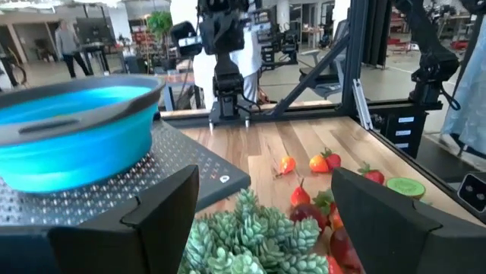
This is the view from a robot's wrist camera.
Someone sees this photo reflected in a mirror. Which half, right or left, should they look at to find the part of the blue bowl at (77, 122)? Right.
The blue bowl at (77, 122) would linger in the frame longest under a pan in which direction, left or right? Left.
